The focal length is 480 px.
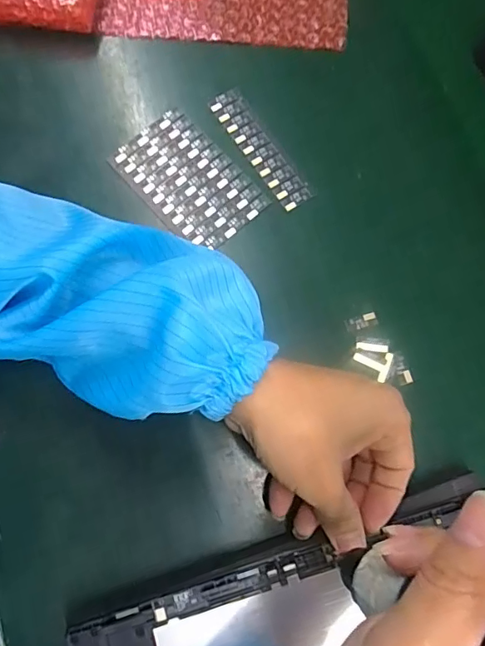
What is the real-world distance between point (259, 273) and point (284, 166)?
0.081 m

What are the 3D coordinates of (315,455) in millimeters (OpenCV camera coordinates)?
(33, 61, 224)

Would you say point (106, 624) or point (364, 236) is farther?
point (364, 236)

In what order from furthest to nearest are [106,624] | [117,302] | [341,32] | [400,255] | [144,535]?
[341,32], [400,255], [144,535], [106,624], [117,302]

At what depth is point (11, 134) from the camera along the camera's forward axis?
33.3cm

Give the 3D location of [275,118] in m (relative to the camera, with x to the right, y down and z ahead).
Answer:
(0.023, -0.144, 0.345)

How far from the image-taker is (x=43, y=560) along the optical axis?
27.5 centimetres

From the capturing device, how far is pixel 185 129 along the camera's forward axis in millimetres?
339

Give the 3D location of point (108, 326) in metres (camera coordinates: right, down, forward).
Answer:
(-0.062, 0.002, 0.221)

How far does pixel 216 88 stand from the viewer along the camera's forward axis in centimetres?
34.6

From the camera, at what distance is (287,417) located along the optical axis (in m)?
0.223

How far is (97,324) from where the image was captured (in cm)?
22.0

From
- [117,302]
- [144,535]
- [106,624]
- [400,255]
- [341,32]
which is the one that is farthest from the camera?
[341,32]

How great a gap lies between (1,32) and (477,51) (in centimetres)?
35.3

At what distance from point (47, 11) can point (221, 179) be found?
0.171 m

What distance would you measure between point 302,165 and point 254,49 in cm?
9.7

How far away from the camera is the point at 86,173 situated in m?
0.326

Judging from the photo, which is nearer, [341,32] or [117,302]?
[117,302]

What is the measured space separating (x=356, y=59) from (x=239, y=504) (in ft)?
1.054

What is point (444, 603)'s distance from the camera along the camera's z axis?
0.476ft

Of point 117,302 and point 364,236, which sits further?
point 364,236

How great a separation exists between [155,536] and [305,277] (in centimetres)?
18.6

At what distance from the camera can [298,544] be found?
0.863 ft
